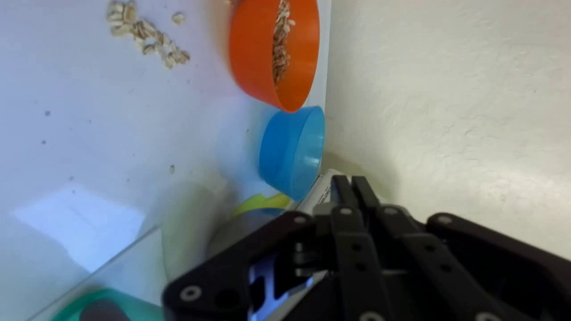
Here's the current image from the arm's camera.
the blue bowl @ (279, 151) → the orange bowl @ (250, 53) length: 12.4cm
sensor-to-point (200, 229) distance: 29.5cm
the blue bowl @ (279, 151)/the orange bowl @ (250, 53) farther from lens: the blue bowl
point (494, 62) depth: 52.4cm
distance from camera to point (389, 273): 9.7cm
